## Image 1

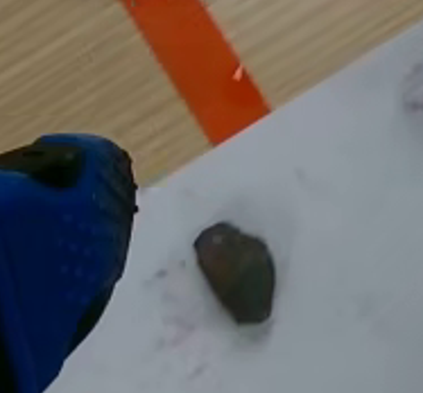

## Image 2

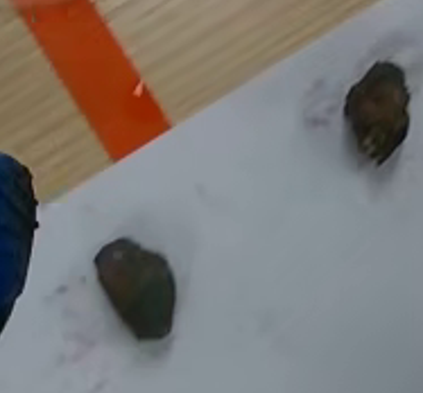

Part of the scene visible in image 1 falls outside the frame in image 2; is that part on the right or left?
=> left
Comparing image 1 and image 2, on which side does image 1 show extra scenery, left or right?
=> left
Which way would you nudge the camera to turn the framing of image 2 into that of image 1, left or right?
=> left
